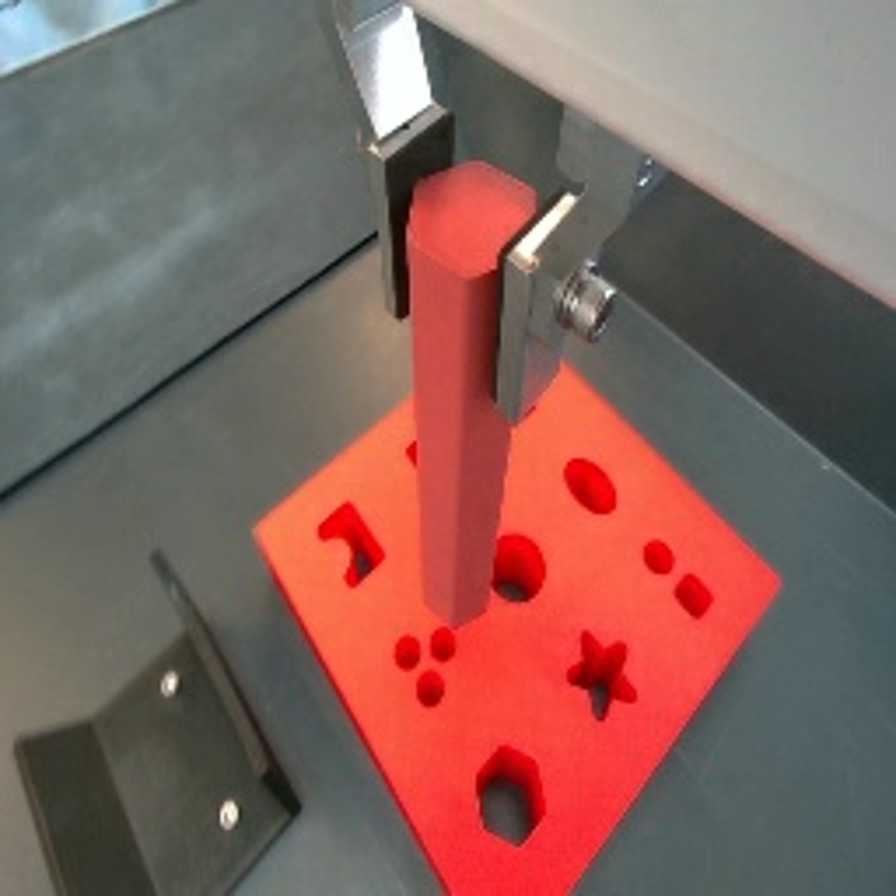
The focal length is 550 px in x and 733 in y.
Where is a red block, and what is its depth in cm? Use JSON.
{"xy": [631, 596], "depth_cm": 31.7}
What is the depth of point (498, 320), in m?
0.128
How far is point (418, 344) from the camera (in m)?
0.142
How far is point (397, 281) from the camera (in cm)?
14.4
